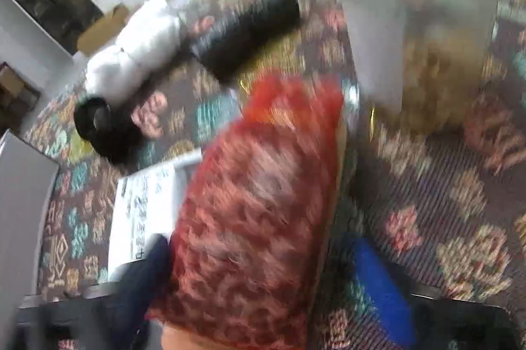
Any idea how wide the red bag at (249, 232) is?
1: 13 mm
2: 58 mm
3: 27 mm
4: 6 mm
2

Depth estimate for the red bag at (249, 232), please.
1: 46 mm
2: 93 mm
2

